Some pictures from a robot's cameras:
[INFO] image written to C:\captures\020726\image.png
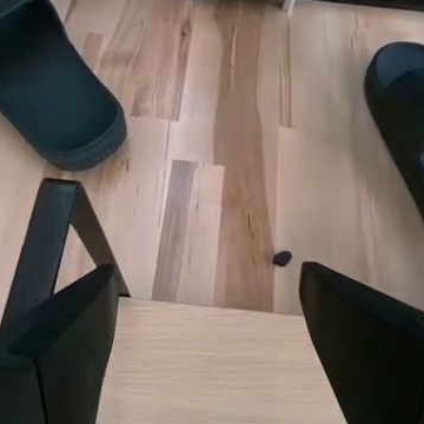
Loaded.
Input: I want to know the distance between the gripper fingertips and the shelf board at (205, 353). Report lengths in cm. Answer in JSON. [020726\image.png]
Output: {"answer_cm": 12}
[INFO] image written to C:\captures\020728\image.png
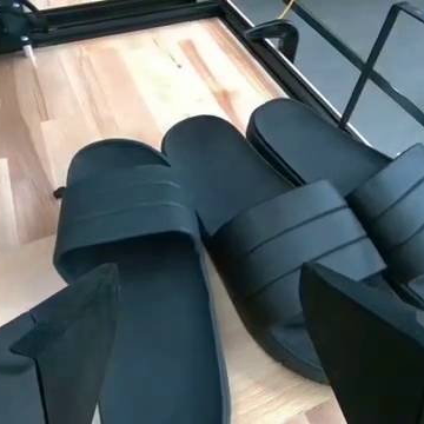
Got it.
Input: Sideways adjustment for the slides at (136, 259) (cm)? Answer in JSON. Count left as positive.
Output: {"left_cm": 4}
